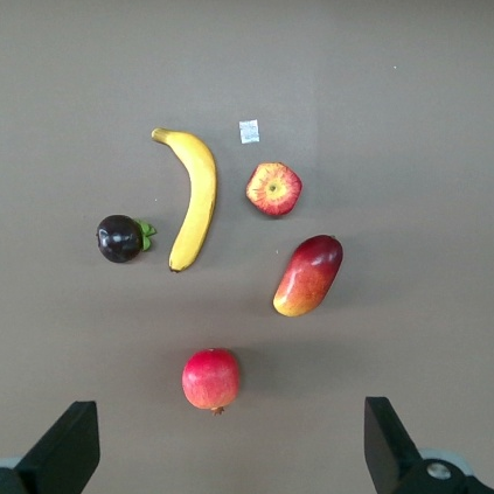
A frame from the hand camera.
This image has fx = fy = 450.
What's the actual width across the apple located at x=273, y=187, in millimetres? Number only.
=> 64
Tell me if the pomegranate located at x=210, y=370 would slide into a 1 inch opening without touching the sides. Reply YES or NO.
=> NO
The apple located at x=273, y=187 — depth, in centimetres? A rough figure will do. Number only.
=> 56
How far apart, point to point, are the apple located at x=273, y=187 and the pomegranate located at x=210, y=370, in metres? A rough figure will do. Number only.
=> 0.25
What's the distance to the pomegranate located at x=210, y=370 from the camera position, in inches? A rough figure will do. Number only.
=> 23
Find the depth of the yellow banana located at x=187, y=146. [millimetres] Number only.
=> 584
